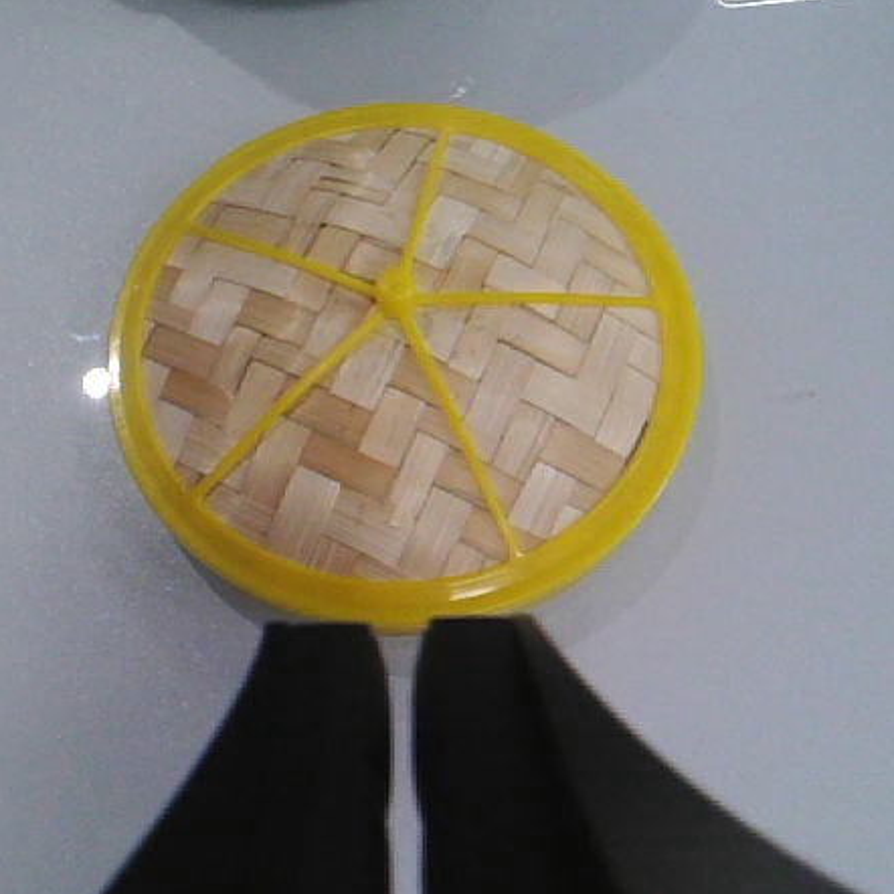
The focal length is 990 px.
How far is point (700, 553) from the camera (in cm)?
36.0
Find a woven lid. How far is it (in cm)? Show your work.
Pixel: (405, 350)
Edge pixels: (116, 418), (690, 310)
Size in the image = sqrt((690 - 116)^2 + (418 - 310)^2) = 584 px
Real size: about 22.0 cm
Distance = focal length * real size / size in the image = 990 * 22.0 / 584 = 37.3 cm
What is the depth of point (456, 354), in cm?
35.6
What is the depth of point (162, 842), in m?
0.077
